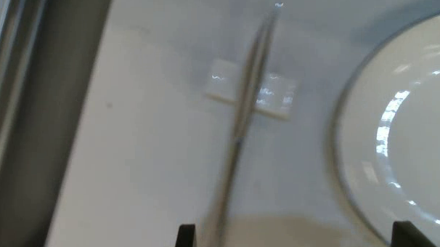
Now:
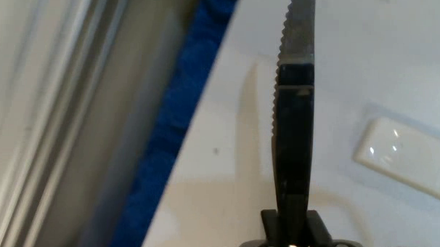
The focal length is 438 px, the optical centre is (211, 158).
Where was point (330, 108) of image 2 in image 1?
[187, 60]
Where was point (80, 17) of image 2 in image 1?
[0, 18]
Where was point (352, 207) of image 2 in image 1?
[209, 133]
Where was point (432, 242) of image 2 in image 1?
[266, 150]
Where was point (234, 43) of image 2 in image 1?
[113, 20]
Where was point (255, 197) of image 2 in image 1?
[141, 138]
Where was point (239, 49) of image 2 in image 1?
[118, 24]
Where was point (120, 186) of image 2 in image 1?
hidden
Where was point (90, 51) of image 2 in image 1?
[13, 45]
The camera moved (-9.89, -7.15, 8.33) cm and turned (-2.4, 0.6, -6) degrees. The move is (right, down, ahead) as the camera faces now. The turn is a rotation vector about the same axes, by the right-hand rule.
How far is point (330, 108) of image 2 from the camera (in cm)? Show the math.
Same point in image 1: (187, 60)
Lens distortion: small
Corrected for the turn = (187, 60) rotated by (2.4, -0.6, 6) degrees = (194, 38)
Parallax in x = 194 − 330 = -136 px
Pixels from centre = 194 − 211 = -17 px
Depth = (focal length × move right − pixels from centre × move ahead) / parallax = (438 × (-9.89) − (-17) × 8.33) / (-136) = (-4331.82 − (-141.61)) / (-136) = -4190.21 / (-136) = 30.8 cm
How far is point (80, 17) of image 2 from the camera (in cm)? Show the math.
Same point in image 1: (0, 18)
Lens distortion: small
Corrected for the turn = (0, 18) rotated by (2.4, -0.6, 6) degrees = (8, -25)
Parallax in x = 8 − 80 = -72 px
Pixels from centre = 8 − 211 = -203 px
Depth = (focal length × move right − pixels from centre × move ahead) / parallax = (438 × (-9.89) − (-203) × 8.33) / (-72) = (-4331.82 − (-1690.99)) / (-72) = -2640.83 / (-72) = 36.7 cm
